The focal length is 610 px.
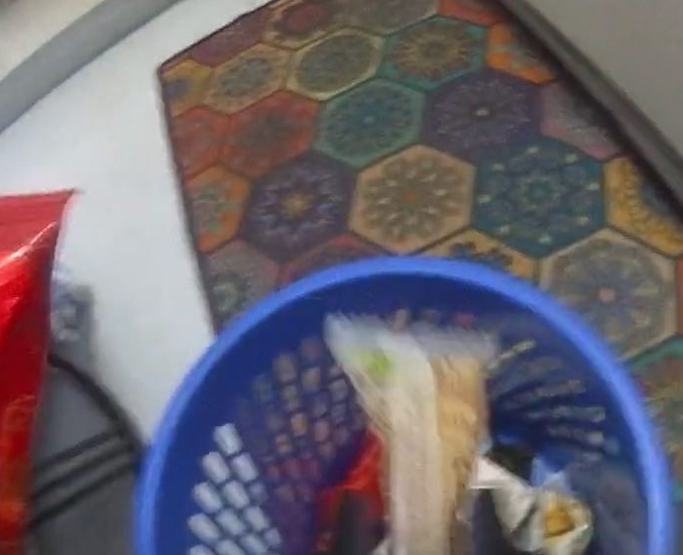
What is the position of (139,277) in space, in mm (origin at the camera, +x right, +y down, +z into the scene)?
(-245, -4, 711)

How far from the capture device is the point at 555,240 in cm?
54.5

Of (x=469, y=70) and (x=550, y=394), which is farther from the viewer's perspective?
(x=469, y=70)

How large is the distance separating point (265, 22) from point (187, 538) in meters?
0.77

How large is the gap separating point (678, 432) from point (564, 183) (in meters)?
0.27

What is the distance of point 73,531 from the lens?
1.606 feet

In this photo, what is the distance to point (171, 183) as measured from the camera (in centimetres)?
76.1

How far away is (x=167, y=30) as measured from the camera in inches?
37.49

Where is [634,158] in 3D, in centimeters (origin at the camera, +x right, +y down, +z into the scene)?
(29.0, -12.7, 55.6)

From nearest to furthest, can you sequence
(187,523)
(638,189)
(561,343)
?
1. (561,343)
2. (187,523)
3. (638,189)

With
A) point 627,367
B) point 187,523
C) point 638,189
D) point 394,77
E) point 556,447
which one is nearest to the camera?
point 187,523

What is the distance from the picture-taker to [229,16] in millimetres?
901

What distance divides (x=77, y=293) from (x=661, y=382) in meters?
0.64

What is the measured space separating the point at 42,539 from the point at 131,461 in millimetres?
136

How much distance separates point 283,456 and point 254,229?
340 millimetres

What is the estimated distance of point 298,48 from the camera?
800mm

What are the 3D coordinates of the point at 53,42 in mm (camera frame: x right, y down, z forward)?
(-505, -417, 922)

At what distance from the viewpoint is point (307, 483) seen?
41.9 centimetres

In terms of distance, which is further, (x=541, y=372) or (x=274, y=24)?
(x=274, y=24)

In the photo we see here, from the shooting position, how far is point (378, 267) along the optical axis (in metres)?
0.30

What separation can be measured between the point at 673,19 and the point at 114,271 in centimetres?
65.8

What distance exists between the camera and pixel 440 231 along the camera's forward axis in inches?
23.26

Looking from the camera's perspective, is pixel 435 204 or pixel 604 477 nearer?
pixel 604 477
